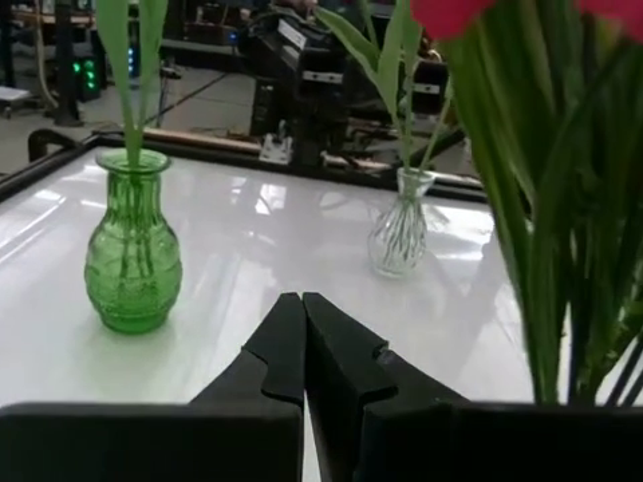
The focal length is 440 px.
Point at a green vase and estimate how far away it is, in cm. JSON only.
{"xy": [133, 267], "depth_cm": 29.8}
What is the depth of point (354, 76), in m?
0.52
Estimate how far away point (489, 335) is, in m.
0.39
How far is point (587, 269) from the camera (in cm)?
9.9
